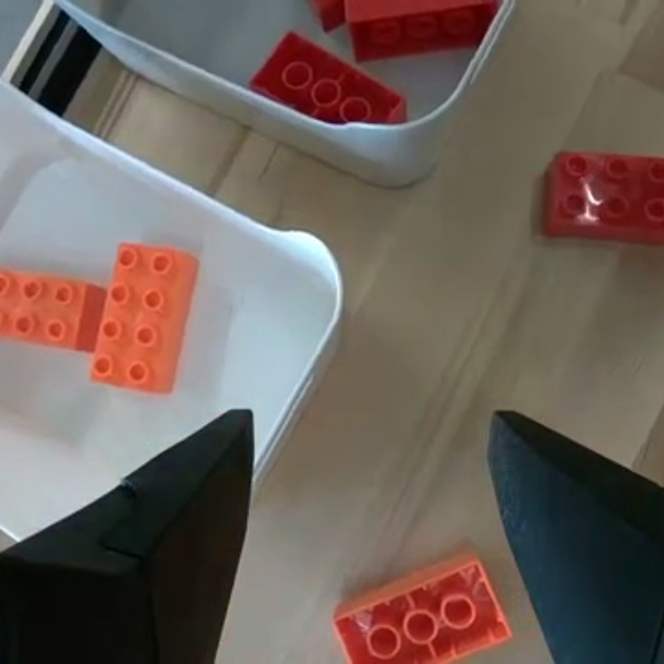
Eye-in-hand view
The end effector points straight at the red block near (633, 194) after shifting 114 mm right and 28 mm up.
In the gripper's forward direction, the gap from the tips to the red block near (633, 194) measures 150 mm.
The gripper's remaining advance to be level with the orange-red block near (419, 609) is 87 mm.
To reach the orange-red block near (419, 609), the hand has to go right.
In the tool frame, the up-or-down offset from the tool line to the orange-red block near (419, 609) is 125 mm down.
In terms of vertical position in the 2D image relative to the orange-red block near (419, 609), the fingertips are further up.
